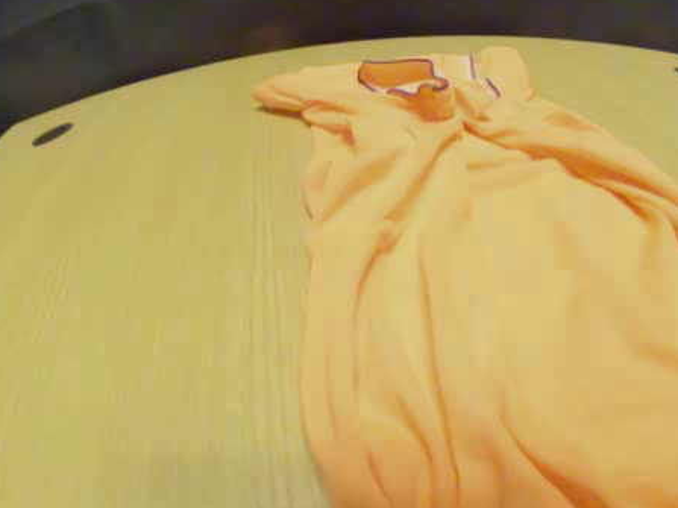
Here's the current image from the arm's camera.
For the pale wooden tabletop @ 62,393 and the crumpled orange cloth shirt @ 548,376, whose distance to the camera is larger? pale wooden tabletop
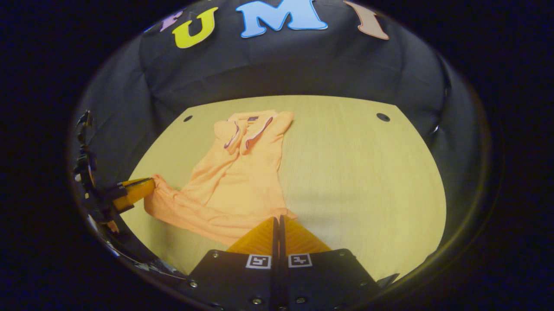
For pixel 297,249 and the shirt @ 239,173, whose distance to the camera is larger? shirt @ 239,173
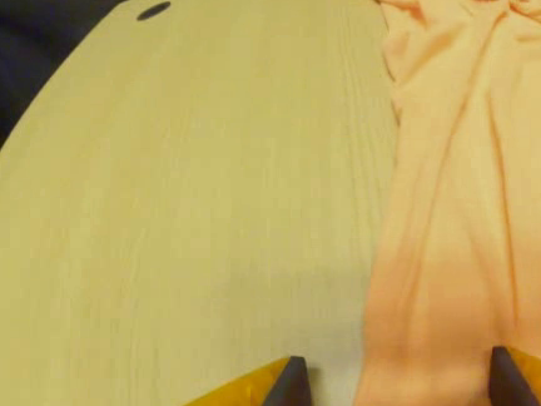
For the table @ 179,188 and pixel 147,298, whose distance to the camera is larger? table @ 179,188
